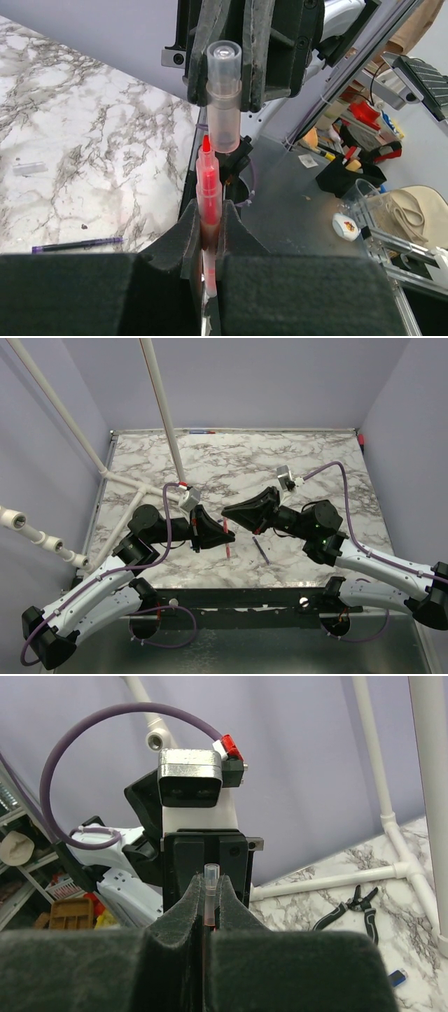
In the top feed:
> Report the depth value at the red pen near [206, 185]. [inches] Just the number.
3.8
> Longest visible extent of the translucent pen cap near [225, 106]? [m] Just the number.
0.033
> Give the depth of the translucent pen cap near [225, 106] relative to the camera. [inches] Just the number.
2.9
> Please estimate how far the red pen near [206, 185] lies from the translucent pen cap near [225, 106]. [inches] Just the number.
1.3
